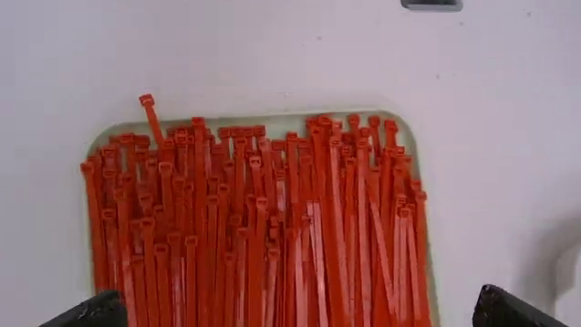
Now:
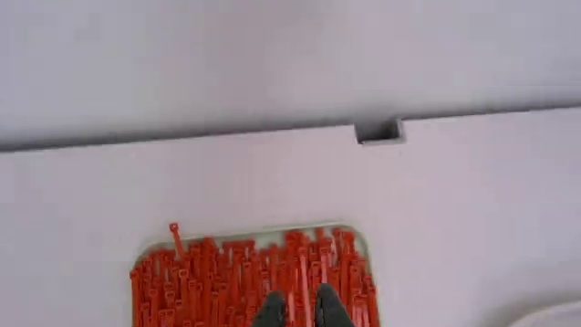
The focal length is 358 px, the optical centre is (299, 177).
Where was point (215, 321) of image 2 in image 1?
[213, 234]
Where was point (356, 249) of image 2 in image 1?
[400, 145]
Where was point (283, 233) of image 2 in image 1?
[304, 120]
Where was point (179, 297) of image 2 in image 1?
[159, 201]
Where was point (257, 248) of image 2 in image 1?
[269, 138]
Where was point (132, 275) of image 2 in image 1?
[85, 169]
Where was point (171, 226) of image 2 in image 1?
[143, 99]
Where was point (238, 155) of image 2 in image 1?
[238, 6]
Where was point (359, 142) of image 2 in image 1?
[403, 4]
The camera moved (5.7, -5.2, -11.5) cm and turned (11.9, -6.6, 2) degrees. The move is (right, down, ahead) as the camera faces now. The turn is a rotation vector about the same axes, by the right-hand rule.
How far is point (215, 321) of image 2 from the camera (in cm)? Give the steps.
Match in image 1: (213, 234)
Lens distortion: small
With the camera's turn undone = (213, 234) rotated by (-11.9, 6.6, -2) degrees = (256, 314)
Shift in x = 256 - 215 = 41 px
Pixels from centre = 256 - 299 = -43 px
Depth = (focal length * move right - pixels from centre * move ahead) / shift = (358 * 5.7 - (-43) * (-11.5)) / 41 = (2040.6 - 494.5) / 41 = 1546.1 / 41 = 37.7 cm
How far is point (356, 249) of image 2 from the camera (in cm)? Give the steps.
Match in image 1: (400, 145)
Lens distortion: small
With the camera's turn undone = (400, 145) rotated by (-11.9, 6.6, -2) degrees = (447, 216)
Shift in x = 447 - 356 = 91 px
Pixels from centre = 447 - 299 = 148 px
Depth = (focal length * move right - pixels from centre * move ahead) / shift = (358 * 5.7 - 148 * (-11.5)) / 91 = (2040.6 - (-1702)) / 91 = 3742.6 / 91 = 41.1 cm
